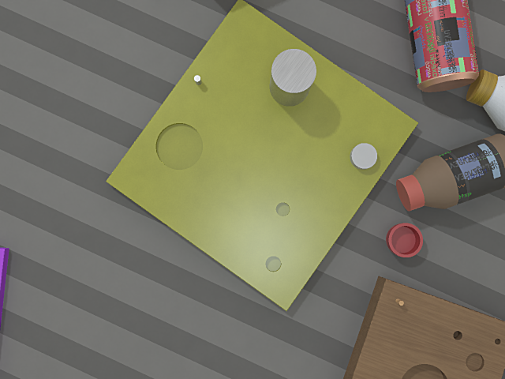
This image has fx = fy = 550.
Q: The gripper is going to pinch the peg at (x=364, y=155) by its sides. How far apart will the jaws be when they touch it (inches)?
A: 1 in
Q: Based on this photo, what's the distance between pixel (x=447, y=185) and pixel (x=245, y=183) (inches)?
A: 7 in
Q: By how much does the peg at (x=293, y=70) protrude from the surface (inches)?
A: 2 in
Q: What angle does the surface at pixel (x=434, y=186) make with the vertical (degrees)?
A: 61°
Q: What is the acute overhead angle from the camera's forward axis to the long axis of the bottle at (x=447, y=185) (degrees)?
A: 68°
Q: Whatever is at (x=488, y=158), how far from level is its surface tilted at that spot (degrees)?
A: 17°
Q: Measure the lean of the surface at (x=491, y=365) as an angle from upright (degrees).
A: 90°
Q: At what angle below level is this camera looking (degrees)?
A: 87°
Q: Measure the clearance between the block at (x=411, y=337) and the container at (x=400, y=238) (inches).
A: 1 in
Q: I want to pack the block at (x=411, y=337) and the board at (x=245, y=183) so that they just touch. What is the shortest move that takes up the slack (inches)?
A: 2 in
